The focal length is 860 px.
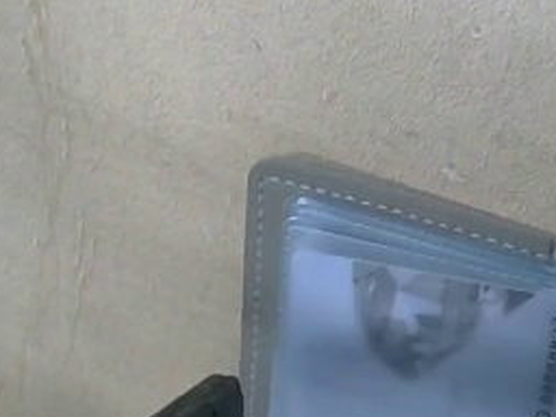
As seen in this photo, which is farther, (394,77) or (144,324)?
(144,324)

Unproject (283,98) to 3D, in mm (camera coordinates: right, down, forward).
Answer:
(1, -20, 164)

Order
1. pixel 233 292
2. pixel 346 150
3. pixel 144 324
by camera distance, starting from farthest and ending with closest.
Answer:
pixel 144 324 → pixel 233 292 → pixel 346 150

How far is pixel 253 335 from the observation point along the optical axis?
0.618 feet

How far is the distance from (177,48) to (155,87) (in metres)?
0.011

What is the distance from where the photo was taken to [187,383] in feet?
0.679

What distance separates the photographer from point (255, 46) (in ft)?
0.537

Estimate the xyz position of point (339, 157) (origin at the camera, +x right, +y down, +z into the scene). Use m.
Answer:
(0.012, -0.009, 0.160)

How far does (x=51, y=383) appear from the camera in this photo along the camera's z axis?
0.240 metres

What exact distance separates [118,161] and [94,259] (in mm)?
29

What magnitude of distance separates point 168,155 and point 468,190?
6.8 centimetres

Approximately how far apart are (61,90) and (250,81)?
5.2 cm

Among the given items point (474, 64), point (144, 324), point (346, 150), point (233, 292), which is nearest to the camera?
point (474, 64)

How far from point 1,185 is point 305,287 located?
0.312 ft

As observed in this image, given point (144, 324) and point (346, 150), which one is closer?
point (346, 150)

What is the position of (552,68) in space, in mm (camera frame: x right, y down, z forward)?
(43, -22, 131)

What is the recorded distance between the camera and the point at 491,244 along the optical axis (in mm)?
142

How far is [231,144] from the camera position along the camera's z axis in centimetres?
17.5

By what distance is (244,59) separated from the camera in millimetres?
167

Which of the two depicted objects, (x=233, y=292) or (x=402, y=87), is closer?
(x=402, y=87)

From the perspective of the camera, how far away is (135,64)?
183 millimetres

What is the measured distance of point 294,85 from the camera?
162 mm

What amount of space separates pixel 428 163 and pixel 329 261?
2.6cm
